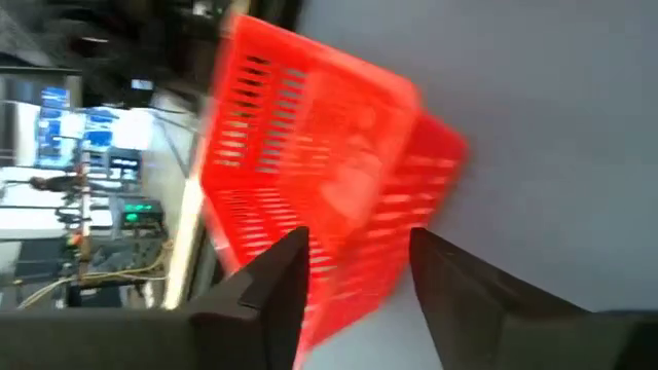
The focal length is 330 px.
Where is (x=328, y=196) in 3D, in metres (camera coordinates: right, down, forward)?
(-0.002, 0.005, 0.201)

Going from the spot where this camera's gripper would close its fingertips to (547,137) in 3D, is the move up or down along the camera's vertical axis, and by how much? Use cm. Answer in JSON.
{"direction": "up", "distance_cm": 3.5}

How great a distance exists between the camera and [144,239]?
151.24 inches

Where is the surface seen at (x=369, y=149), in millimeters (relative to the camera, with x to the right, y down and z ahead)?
(20, -20, 176)

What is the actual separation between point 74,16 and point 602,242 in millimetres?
275

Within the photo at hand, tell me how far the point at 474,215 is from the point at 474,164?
0.019m

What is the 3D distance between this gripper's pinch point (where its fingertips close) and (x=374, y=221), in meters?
0.010

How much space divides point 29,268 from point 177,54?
4.414 metres

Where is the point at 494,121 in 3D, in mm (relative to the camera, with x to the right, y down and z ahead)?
(59, -24, 120)

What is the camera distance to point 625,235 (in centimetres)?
9.0

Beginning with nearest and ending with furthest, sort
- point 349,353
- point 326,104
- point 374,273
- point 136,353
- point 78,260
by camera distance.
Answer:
point 136,353 → point 374,273 → point 349,353 → point 326,104 → point 78,260

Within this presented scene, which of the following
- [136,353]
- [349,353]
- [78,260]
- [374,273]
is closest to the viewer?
[136,353]

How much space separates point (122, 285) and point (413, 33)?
14.163ft

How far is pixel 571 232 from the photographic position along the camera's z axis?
10.0 cm

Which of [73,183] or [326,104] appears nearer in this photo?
[326,104]

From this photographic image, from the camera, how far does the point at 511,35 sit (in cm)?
11.7

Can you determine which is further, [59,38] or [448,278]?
[59,38]

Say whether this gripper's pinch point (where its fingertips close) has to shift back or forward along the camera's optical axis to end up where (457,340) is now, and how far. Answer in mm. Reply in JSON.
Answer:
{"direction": "back", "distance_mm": 33}

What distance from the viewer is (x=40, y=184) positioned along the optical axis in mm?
3678

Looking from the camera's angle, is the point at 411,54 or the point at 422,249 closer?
the point at 422,249

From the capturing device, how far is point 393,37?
162 millimetres

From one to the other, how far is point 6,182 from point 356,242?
4882mm

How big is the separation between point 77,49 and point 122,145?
15.111ft

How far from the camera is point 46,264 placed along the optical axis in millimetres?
3432

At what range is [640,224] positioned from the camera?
88 millimetres

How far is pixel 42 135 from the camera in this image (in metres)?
3.675

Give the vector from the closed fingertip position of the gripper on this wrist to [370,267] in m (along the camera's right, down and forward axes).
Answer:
(0.005, 0.012, 0.020)
